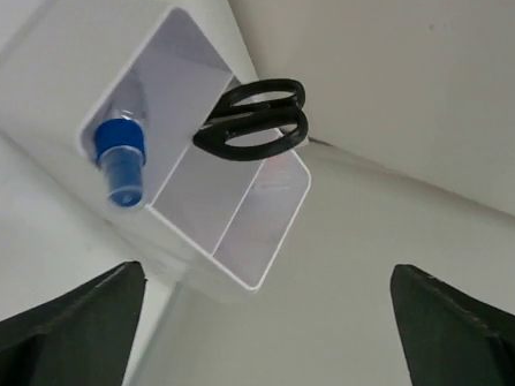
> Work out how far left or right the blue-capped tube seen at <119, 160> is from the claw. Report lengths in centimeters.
left: 6.6 cm
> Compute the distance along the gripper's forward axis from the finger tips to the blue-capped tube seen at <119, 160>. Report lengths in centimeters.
6.8 cm
